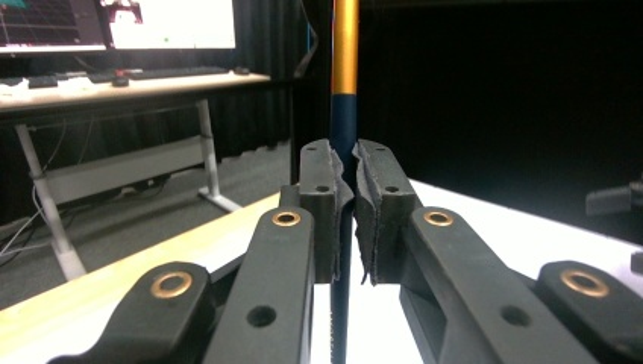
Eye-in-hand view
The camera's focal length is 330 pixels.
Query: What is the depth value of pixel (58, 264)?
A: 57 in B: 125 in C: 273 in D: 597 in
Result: A
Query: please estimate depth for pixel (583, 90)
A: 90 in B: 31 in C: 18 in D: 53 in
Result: B
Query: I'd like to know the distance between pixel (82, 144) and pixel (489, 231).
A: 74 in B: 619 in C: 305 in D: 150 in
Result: A
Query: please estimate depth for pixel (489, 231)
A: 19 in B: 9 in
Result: A
